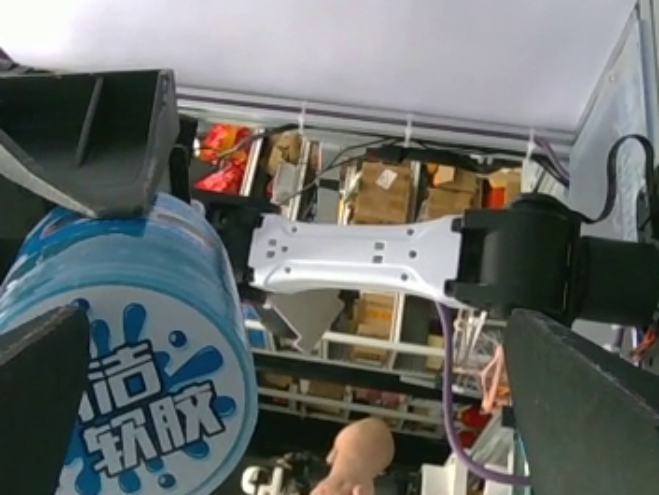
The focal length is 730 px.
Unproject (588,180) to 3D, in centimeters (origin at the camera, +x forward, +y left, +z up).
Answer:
(79.2, -27.9, 7.3)

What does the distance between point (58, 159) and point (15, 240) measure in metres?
0.086

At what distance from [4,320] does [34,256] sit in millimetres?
29

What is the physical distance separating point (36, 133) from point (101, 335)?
0.097 meters

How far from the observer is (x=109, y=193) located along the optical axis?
19.0cm

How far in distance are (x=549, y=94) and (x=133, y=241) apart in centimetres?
74.3

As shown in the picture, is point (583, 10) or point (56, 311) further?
point (583, 10)

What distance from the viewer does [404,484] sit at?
1.239m

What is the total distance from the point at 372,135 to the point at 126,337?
787 mm

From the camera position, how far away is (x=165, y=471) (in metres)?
0.170

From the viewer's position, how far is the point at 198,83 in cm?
89.4

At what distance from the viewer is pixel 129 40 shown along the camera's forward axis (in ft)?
2.747

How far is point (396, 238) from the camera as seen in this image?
1.845ft

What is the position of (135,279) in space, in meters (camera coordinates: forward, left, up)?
(0.157, 0.042, -0.007)

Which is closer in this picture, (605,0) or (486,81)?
(605,0)

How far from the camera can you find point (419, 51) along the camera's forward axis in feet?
2.611

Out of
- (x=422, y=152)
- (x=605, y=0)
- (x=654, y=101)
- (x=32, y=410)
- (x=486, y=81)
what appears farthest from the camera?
(x=422, y=152)

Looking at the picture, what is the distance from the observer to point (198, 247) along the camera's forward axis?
0.628 ft

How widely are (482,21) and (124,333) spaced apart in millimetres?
672

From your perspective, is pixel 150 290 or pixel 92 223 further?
pixel 92 223

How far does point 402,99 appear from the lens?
0.874 meters

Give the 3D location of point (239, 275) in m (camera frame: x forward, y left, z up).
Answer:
(0.631, 0.078, -0.024)

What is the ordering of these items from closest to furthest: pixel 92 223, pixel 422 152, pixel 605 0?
pixel 92 223 < pixel 605 0 < pixel 422 152
